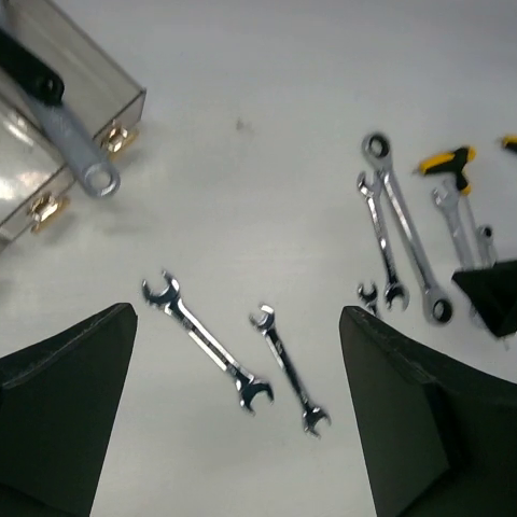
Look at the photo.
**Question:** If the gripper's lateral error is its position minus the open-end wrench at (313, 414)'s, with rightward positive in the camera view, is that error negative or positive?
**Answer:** negative

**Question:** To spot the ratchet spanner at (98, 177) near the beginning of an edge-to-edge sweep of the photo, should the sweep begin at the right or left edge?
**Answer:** left

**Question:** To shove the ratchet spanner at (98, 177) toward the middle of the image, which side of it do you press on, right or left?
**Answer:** left

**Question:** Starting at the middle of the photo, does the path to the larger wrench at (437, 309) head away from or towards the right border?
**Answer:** towards

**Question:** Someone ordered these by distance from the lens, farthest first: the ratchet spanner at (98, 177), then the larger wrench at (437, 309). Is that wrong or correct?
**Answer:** wrong

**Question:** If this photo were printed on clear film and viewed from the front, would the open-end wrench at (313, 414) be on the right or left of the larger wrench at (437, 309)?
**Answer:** left

